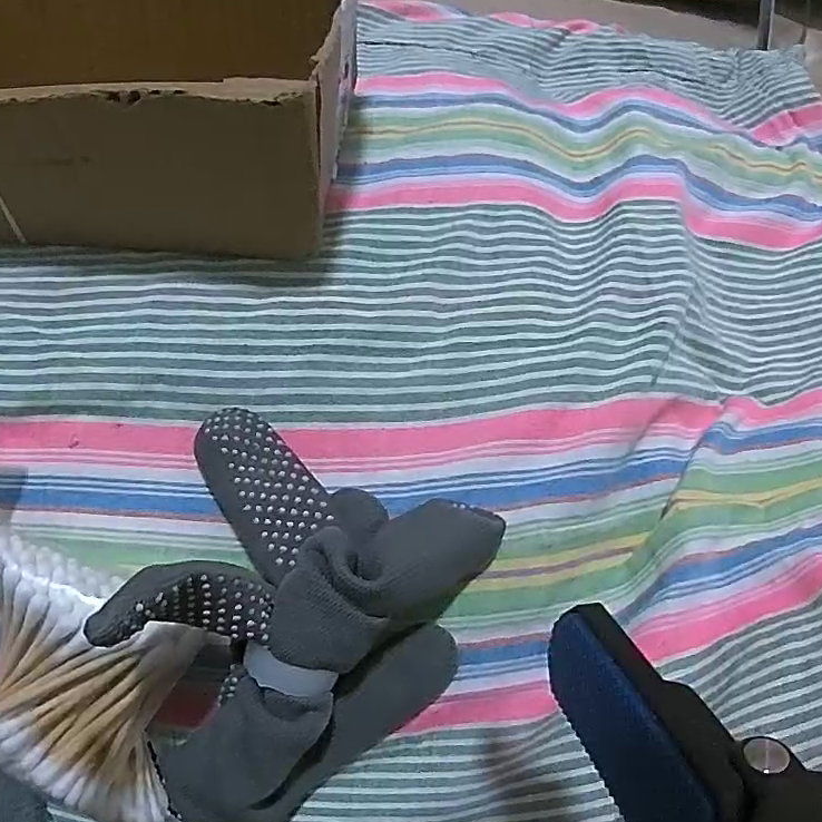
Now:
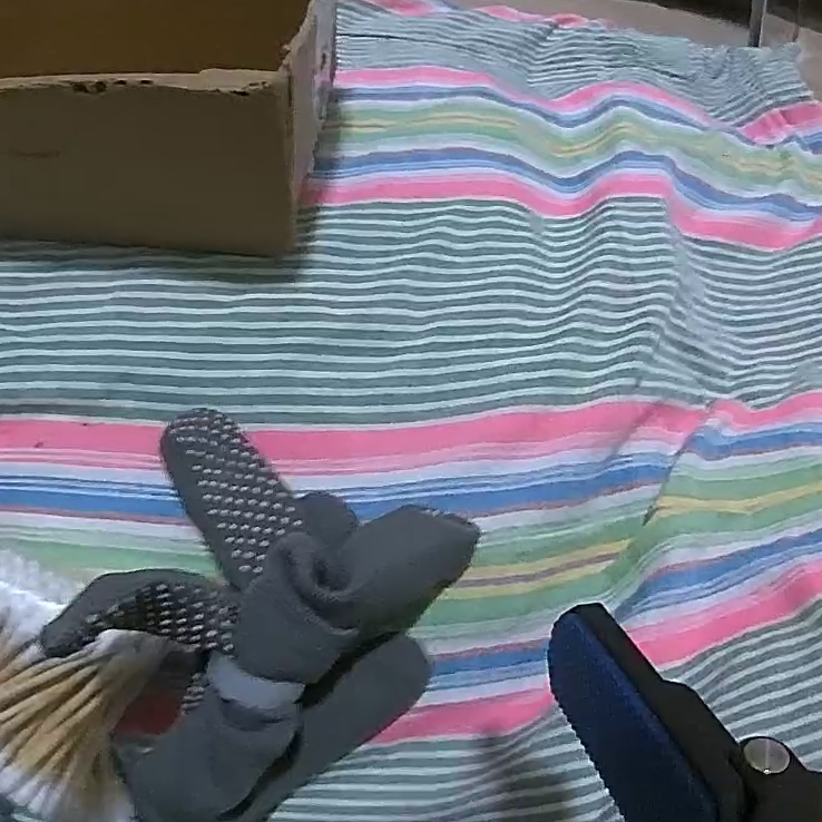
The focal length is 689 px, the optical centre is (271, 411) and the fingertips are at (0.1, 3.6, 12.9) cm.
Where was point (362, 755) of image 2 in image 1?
[392, 744]
